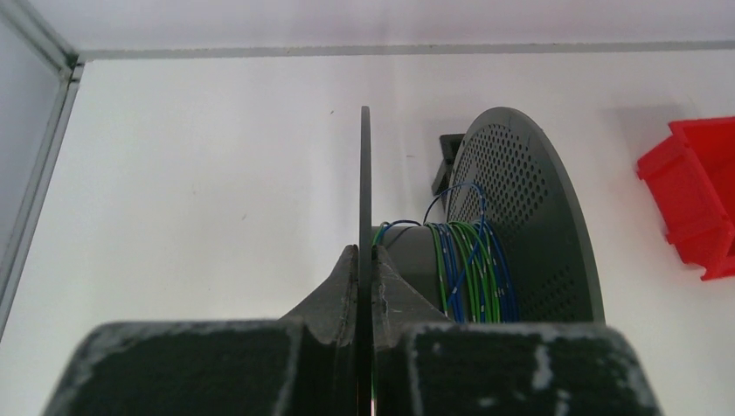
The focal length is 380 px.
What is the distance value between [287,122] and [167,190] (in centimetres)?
17.3

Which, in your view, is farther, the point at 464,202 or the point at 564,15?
the point at 564,15

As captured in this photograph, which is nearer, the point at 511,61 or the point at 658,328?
the point at 658,328

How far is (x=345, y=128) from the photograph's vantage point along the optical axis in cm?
50.9

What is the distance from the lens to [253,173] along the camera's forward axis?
1.565ft

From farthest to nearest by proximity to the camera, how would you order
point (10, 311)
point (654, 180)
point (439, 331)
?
point (654, 180) > point (10, 311) > point (439, 331)

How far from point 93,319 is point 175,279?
0.292 feet

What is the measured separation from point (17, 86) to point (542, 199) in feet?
2.15

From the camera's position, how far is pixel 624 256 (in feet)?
1.48

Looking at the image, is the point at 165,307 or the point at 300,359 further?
the point at 165,307

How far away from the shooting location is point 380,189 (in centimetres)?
47.5

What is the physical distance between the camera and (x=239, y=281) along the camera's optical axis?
1.387 ft

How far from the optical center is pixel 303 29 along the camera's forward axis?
550mm

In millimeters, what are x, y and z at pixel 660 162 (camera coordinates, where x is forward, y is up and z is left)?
(458, 56, -363)

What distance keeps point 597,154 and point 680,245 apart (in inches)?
5.83

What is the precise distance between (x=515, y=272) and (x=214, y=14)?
1.789ft

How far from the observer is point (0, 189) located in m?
0.46

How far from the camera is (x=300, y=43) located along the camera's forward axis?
1.878 ft

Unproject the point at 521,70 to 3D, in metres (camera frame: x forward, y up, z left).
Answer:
(0.563, 0.208, -0.232)

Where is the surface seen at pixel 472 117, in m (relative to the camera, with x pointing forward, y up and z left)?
(0.525, 0.127, -0.147)

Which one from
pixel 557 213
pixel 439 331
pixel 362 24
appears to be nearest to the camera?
pixel 439 331

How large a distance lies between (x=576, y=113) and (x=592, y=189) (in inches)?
4.82

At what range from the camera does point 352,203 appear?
1.529ft
